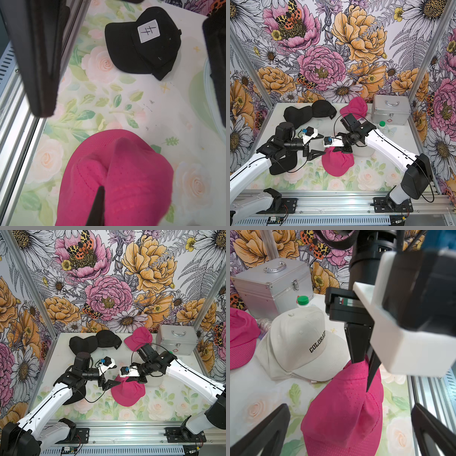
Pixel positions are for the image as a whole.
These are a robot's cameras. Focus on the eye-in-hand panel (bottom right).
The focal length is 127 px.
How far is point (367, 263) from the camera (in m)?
0.132
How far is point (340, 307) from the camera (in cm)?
12.3
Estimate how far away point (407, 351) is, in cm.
5.4
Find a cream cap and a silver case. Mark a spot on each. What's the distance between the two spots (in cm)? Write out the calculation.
Cream cap: at (300, 343), depth ~ 33.9 cm
Silver case: at (272, 286), depth ~ 42.2 cm
Difference across the image ~ 21.5 cm
Depth difference = 42.2 - 33.9 = 8.3 cm
Total distance = sqrt(difference across the image**2 + depth difference**2) = sqrt(21.5**2 + 8.3**2) = 23.0 cm
